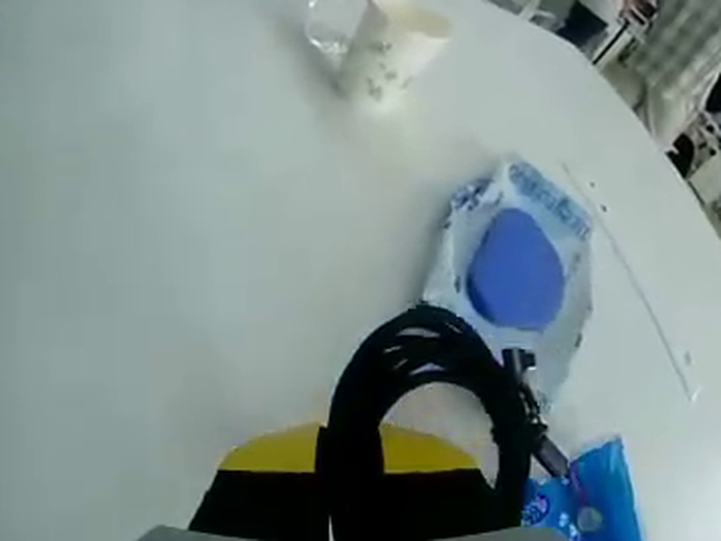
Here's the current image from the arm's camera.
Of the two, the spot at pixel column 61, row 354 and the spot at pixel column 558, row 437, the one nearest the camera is the spot at pixel column 61, row 354.
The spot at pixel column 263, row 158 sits 24 centimeters from the camera.
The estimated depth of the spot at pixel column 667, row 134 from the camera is 154 centimeters.
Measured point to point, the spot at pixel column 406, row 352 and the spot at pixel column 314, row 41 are 31 centimeters apart.
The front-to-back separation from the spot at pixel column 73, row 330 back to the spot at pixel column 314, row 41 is 19 centimeters.
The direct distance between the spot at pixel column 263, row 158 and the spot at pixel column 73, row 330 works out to 15 centimeters.
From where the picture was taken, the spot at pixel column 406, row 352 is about 14 centimeters away.
